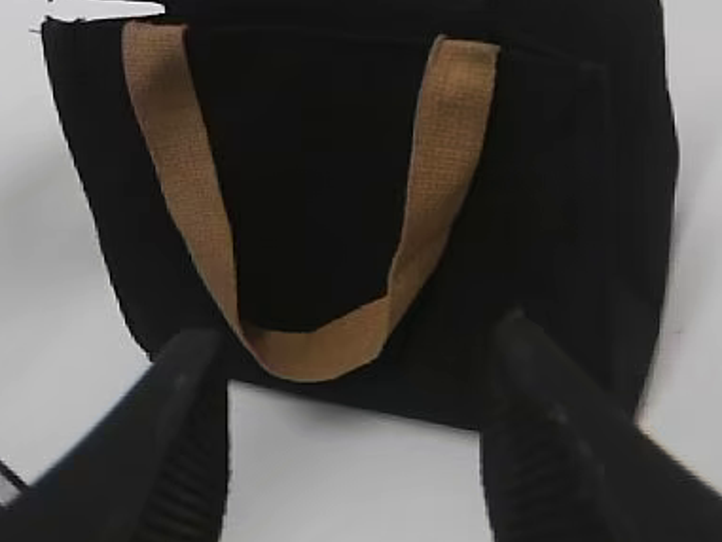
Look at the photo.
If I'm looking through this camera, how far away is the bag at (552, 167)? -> approximately 34.4cm
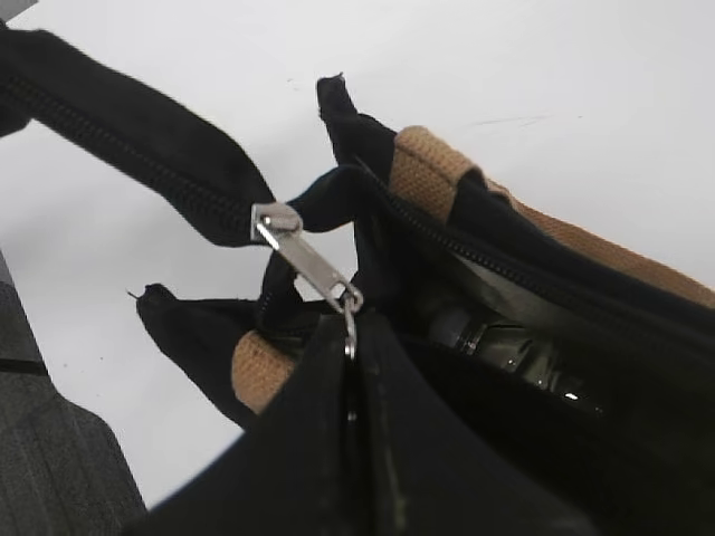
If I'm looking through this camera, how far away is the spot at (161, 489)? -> approximately 34.4cm
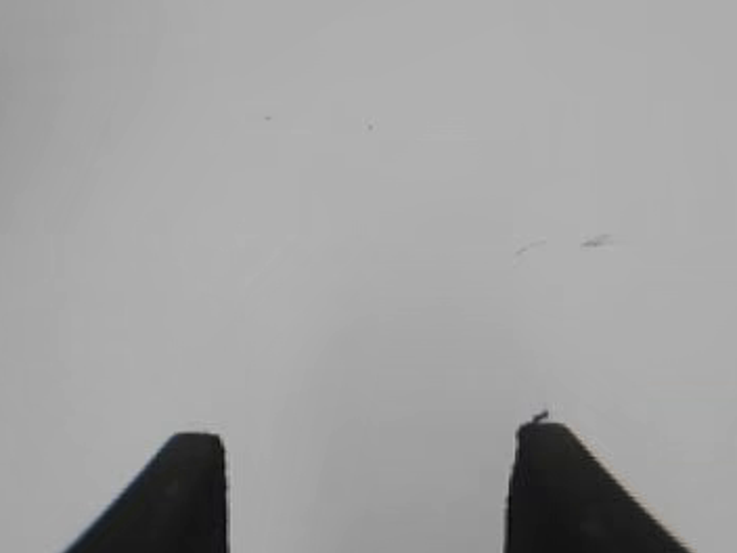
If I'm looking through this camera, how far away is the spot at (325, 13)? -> approximately 45.9cm
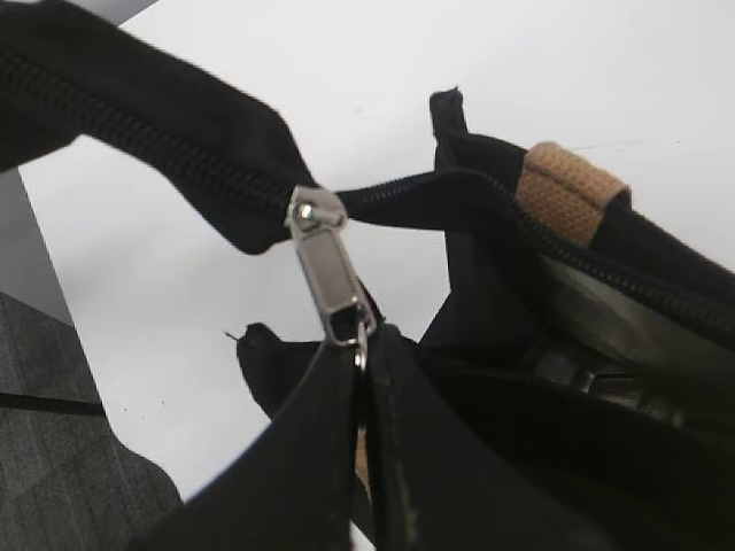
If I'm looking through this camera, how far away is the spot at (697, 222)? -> approximately 33.7cm
